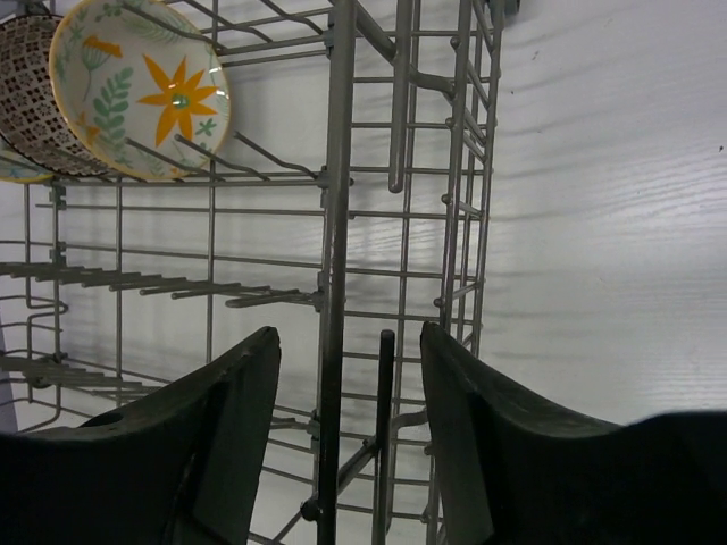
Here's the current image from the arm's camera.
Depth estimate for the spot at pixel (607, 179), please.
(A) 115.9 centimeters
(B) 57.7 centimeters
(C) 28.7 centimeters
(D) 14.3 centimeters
(C) 28.7 centimeters
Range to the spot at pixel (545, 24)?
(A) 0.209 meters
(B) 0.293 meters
(B) 0.293 meters
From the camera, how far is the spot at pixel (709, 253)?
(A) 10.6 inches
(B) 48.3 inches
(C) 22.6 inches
(A) 10.6 inches
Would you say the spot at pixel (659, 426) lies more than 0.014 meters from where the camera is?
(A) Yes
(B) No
(A) Yes
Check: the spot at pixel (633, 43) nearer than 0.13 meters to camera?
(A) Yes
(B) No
(B) No
